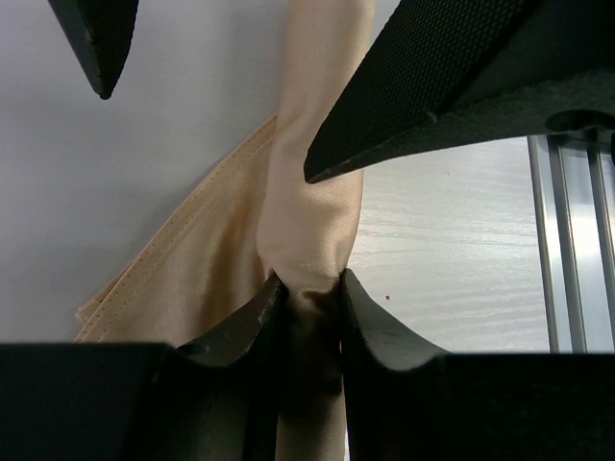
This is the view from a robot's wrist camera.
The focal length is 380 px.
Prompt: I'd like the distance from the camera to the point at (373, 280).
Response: The estimated depth of the point at (373, 280) from the camera is 167mm.

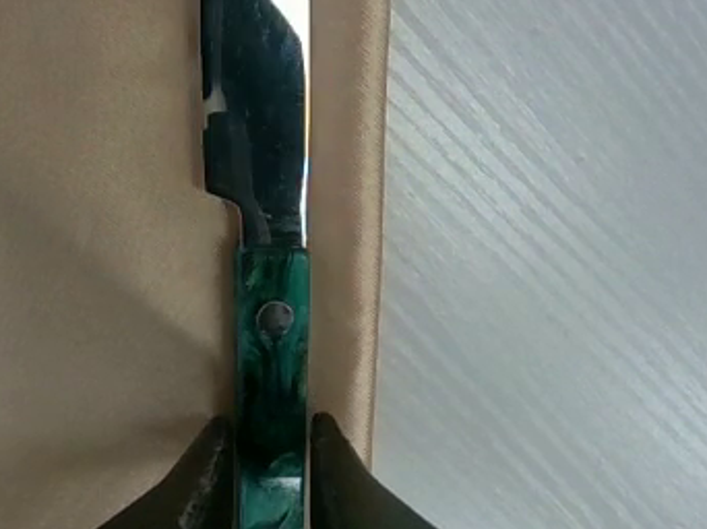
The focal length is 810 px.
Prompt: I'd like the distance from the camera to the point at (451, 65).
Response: The estimated depth of the point at (451, 65) from the camera is 143mm.

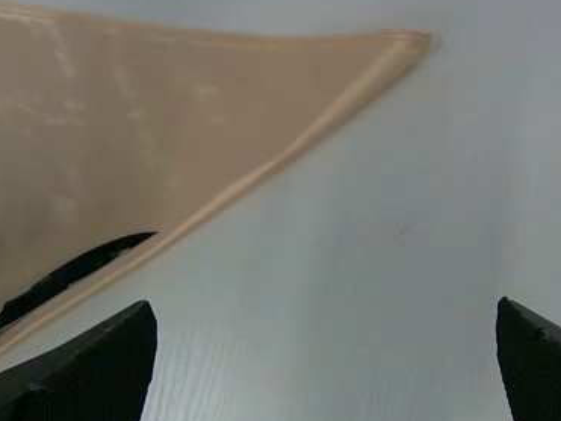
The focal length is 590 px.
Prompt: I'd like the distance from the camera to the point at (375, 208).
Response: The estimated depth of the point at (375, 208) from the camera is 371mm.

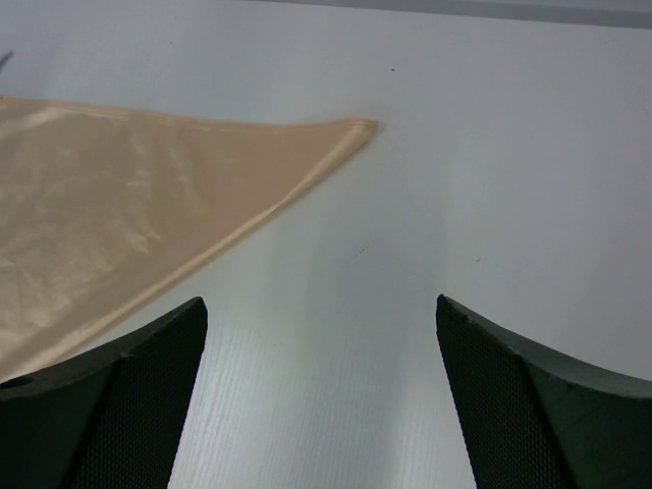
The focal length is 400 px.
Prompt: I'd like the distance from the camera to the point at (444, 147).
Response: The estimated depth of the point at (444, 147) from the camera is 392mm.

